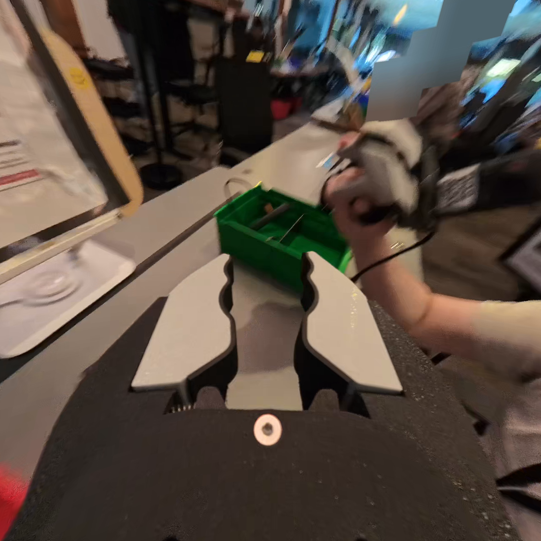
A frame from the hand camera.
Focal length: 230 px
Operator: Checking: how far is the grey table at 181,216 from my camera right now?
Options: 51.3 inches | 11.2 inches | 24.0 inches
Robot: 24.0 inches
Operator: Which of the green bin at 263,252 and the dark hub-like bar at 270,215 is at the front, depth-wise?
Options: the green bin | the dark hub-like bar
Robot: the green bin
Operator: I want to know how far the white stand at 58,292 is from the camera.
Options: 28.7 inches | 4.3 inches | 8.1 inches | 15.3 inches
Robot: 15.3 inches
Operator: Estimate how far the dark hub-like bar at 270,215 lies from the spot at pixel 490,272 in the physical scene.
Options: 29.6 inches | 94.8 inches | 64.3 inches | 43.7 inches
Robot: 94.8 inches
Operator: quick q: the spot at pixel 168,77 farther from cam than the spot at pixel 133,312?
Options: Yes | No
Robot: Yes
